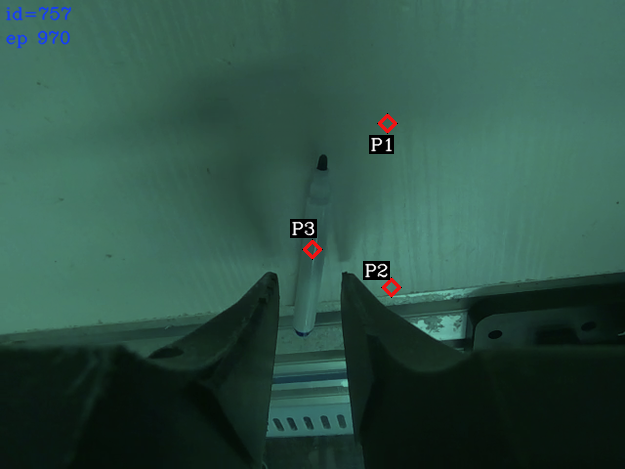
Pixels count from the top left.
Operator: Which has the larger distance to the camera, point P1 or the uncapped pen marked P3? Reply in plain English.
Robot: The uncapped pen marked P3 lies farther out.
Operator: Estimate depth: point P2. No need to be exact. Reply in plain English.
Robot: I'd estimate 17 cm.
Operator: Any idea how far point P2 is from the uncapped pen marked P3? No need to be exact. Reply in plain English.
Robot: Looks like 4 cm.
